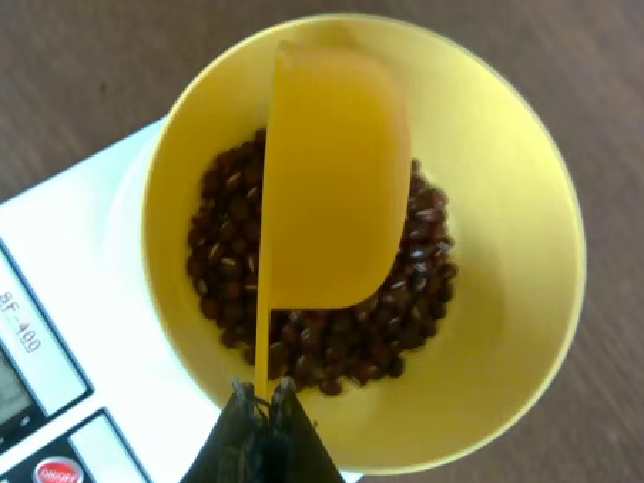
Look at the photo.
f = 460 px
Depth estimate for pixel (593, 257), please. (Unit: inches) Close to 9.7 in.
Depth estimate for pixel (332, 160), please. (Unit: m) The depth is 0.110 m.
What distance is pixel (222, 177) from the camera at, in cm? Its depth is about 15.1 cm.
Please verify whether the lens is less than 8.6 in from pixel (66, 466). yes
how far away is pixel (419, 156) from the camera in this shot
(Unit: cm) 15.7 cm from the camera.
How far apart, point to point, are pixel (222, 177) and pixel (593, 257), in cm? About 19.6 cm, straight-line.
